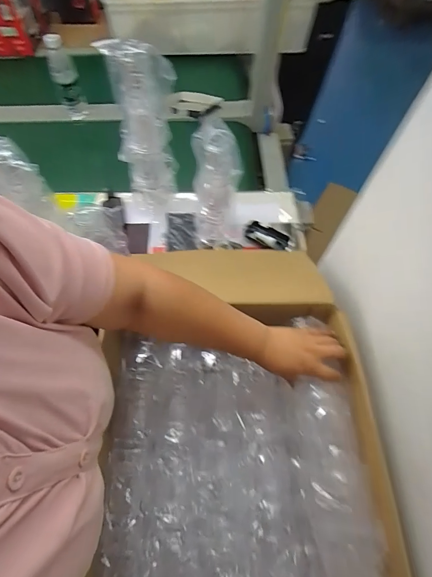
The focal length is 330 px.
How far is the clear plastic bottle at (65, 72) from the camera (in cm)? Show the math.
Opposite edges: (50, 33), (79, 120)
Actual size ~ 27.4 cm
Size in pixels = sqrt((79 - 50)**2 + (120 - 33)**2) = 92 px
Depth = focal length * actual size / size in pixels = 330 * 27.4 / 92 = 98.3 cm
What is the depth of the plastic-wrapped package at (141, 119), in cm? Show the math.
Opposite edges: (117, 39), (159, 221)
Actual size ~ 38.6 cm
Size in pixels = sqrt((159 - 117)**2 + (221 - 39)**2) = 187 px
Depth = focal length * actual size / size in pixels = 330 * 38.6 / 187 = 68.1 cm
